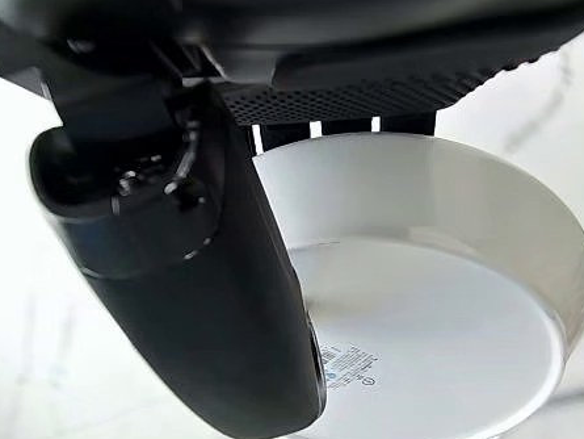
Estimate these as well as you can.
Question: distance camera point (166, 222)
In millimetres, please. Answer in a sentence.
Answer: The range from the camera to point (166, 222) is 54 mm.

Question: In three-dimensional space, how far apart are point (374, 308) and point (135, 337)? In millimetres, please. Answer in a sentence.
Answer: A string stretched from point (374, 308) to point (135, 337) would measure 65 mm.

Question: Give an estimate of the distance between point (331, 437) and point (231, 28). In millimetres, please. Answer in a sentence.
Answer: distance from point (331, 437) to point (231, 28) is roughly 143 mm

